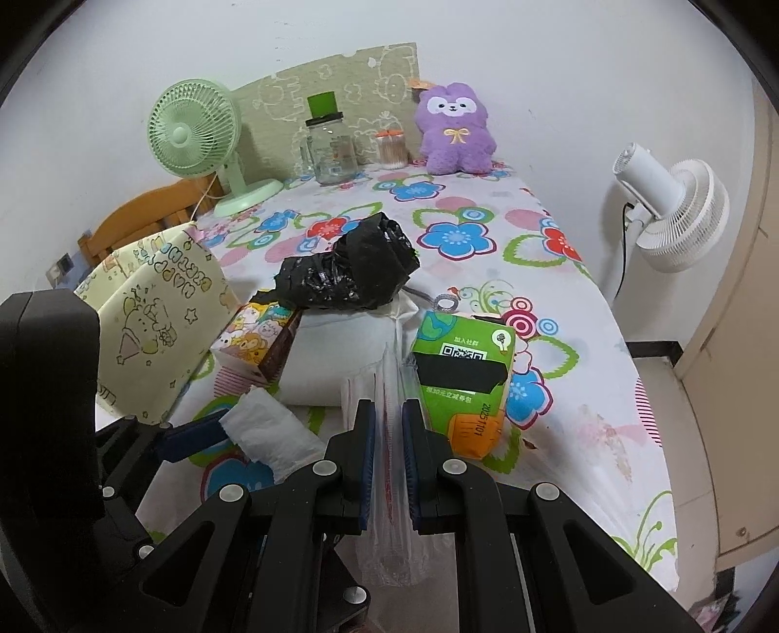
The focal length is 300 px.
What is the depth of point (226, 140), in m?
0.417
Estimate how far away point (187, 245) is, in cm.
19.6
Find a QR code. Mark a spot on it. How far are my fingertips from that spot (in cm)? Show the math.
Where the fingertips would meet: pixel (389, 416), depth ~ 12.9 cm
QR code: pixel (447, 350), depth ~ 15.2 cm
Ahead = object depth - fingertip depth = 15.2 - 12.9 = 2.3 cm
Right of the fingertips ~ 3.0 cm
Down from the fingertips ~ -2.8 cm
Straight-line distance = sqrt(ahead**2 + right**2 + down**2) = sqrt(2.3**2 + 3.0**2 + (-2.8)**2) = 4.7 cm
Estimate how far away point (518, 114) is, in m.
0.472
